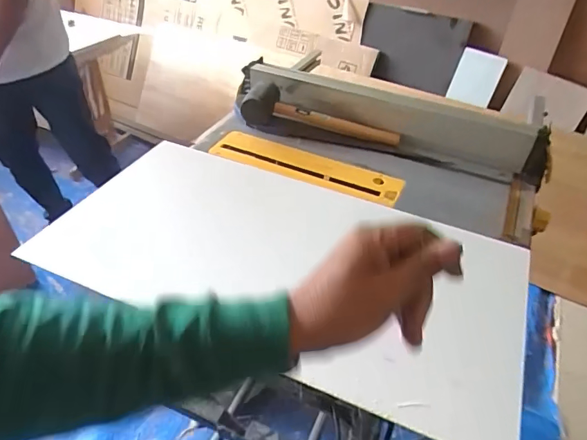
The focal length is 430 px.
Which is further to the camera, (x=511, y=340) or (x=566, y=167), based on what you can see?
(x=566, y=167)

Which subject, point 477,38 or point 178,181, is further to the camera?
point 477,38

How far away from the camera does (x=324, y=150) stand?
850mm

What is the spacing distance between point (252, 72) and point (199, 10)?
148.8 centimetres

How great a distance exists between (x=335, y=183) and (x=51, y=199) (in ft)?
4.529

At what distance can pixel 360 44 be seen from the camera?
1.952m

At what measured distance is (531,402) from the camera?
1.345 meters

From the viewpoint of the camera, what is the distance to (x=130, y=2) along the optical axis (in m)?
2.300

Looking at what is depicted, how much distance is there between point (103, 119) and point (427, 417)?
242.1 cm

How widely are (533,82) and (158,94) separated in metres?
1.930

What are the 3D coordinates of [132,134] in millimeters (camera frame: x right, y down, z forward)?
(-897, -478, 2415)

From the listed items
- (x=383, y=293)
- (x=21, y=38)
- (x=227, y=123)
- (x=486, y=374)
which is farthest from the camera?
(x=21, y=38)

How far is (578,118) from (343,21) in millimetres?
1054

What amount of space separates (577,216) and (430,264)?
5.381 feet

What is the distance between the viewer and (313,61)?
1274 mm

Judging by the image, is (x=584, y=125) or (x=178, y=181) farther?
(x=584, y=125)

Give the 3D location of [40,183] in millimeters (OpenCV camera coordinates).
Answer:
(-953, -139, 1634)

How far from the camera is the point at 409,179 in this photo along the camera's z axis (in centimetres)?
78.9

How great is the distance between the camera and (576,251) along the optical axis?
5.426 ft

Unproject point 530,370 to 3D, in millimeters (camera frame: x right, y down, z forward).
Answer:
(798, 507, 1464)

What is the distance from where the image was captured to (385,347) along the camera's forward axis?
47.2 cm

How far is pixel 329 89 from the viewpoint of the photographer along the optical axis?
881 millimetres

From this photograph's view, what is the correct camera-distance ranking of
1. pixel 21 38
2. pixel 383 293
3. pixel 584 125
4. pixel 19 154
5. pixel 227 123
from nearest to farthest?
pixel 383 293 → pixel 227 123 → pixel 21 38 → pixel 19 154 → pixel 584 125
